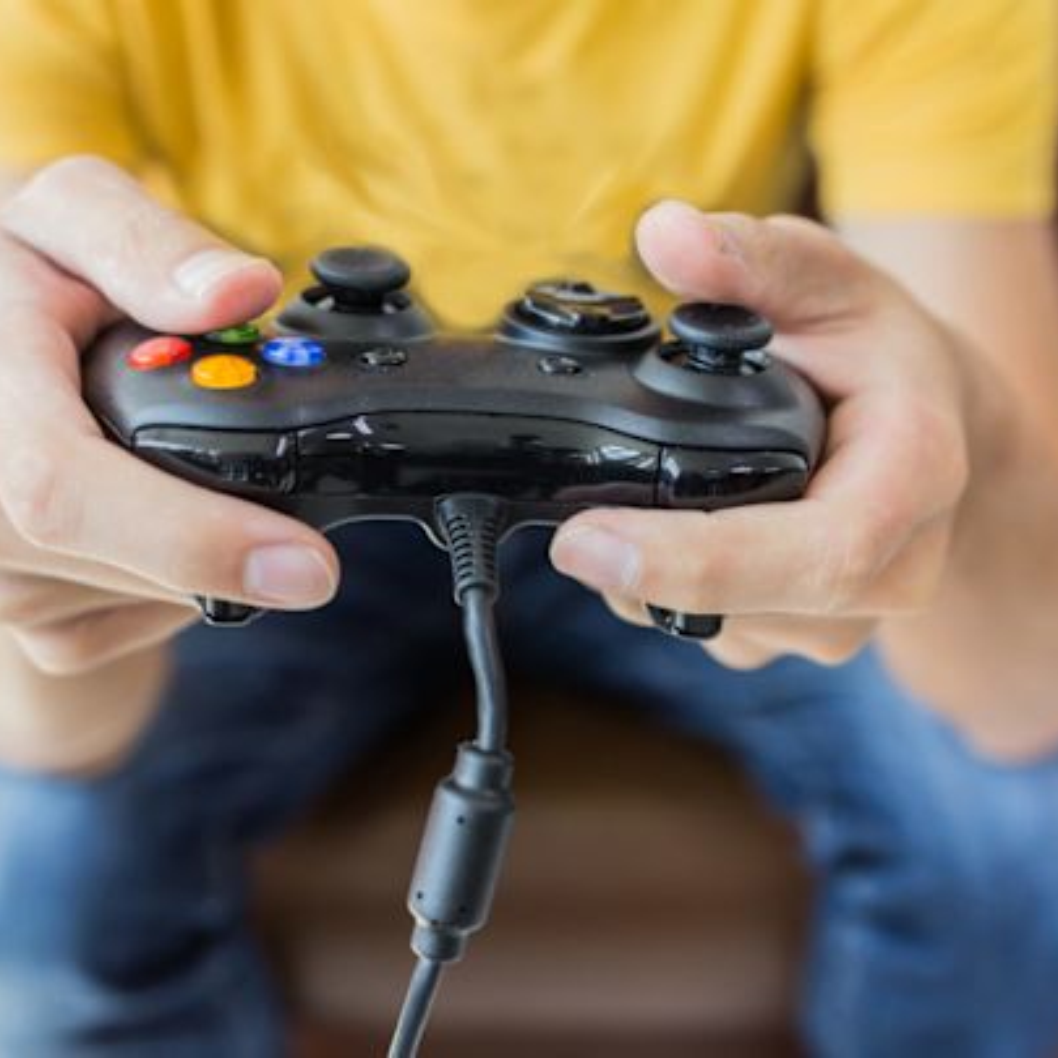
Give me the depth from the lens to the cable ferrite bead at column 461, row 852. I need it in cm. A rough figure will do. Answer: 47 cm
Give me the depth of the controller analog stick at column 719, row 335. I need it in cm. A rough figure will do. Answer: 53 cm
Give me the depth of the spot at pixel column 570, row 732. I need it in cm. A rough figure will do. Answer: 78 cm
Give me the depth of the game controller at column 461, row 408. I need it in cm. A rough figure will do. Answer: 51 cm
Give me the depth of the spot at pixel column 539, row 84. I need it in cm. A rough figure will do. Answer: 74 cm
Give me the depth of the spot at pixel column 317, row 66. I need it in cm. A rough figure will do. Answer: 74 cm
